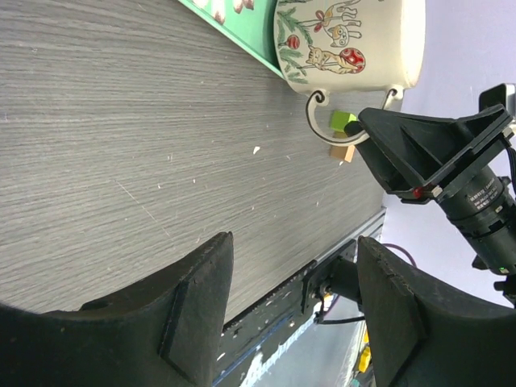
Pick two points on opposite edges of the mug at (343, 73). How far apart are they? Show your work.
Physical size ~ 12.1 cm
Edges: (282, 73), (419, 73)
Size in the image = 419 - 282 = 137 px
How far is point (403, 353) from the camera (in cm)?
8.0
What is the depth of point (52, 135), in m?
0.186
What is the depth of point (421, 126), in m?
0.294
